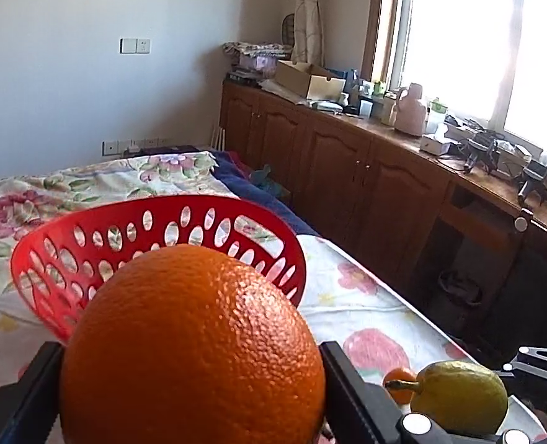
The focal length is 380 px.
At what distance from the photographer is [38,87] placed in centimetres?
160.1

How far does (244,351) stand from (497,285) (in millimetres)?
933

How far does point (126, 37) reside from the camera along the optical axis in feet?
5.83

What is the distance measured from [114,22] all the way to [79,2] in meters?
0.22

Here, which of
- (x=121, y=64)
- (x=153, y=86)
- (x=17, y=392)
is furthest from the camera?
(x=153, y=86)

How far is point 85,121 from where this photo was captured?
1863mm

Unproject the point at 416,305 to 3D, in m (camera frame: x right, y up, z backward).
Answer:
(0.655, -0.356, -1.604)

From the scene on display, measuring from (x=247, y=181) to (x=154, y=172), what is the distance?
359 mm

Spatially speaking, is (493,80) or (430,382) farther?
(493,80)

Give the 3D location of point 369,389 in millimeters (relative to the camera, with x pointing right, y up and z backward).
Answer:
(27, -42, -90)

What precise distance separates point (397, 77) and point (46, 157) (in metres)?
1.98

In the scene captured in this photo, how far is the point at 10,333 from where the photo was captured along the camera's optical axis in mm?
288

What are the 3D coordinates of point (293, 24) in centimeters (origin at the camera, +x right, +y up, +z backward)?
(17.7, 125.6, -221.5)

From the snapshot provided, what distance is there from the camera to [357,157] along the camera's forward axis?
5.290ft

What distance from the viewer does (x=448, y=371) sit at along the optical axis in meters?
0.20

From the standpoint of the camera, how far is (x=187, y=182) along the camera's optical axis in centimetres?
133.5

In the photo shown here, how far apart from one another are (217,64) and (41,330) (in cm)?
218.5

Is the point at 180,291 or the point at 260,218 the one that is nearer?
the point at 180,291

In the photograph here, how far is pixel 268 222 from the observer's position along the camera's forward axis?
37.3 centimetres

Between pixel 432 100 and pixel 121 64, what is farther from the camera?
pixel 121 64

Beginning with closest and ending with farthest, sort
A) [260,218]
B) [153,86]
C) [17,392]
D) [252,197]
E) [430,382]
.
[17,392]
[430,382]
[260,218]
[252,197]
[153,86]

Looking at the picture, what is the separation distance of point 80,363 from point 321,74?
2093 mm

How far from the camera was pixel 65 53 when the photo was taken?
1.61 meters
